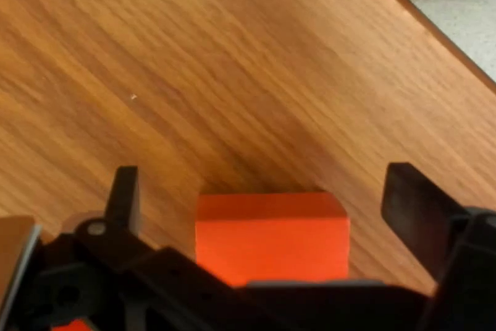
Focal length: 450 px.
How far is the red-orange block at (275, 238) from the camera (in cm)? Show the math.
True size ≈ 6.1 cm
Endpoints: (196, 241), (349, 237)
Size in pixels = sqrt((349 - 196)^2 + (241 - 237)^2) = 153 px
Depth = focal length * true size / size in pixels = 450 * 6.1 / 153 = 17.9 cm
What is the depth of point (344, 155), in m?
0.20
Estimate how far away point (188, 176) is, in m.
0.21
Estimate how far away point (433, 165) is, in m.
0.20
